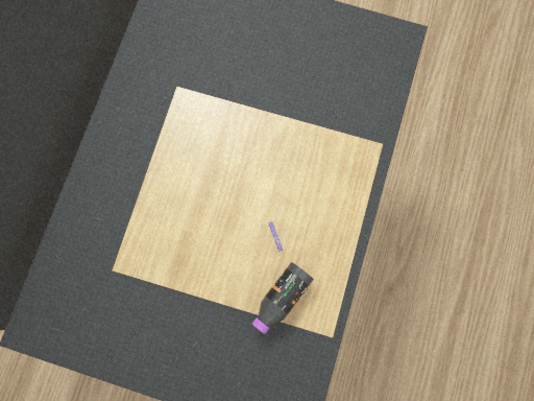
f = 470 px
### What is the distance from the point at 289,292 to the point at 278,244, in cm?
approx. 9.7 cm

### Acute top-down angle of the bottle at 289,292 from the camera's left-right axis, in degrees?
approx. 52°

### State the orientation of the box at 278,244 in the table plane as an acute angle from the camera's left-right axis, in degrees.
approx. 69°

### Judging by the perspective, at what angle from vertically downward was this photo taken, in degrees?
approx. 11°

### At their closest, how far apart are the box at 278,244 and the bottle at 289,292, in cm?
approx. 2.9 cm

